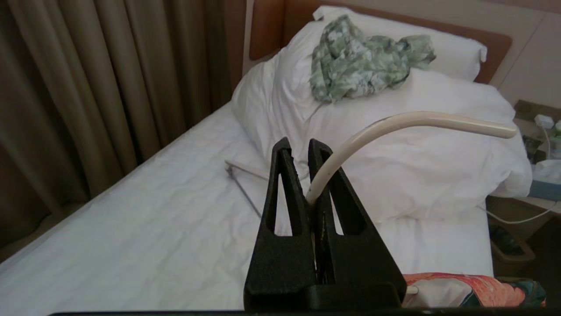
How much distance separates the camera from the spot at pixel (183, 241)? In centimeters, please. Digits only.
Answer:
83
depth of the spot at pixel (284, 82)
In centimeters, please. Digits only.
Answer:
99
In this picture, how far from the camera is the spot at pixel (148, 127)? In centimeters, please. Digits only.
Answer:
168
In this photo, does the spot at pixel (50, 217) lie less than 90 cm from the point the shot was taken from?
Answer:
No
Can you tell how far the spot at pixel (30, 149) is from the camera? In centimeters, please. Digits only.
Answer:
136
What is the depth value of the spot at pixel (530, 126)? In centimeters, please. Digits only.
Answer:
144
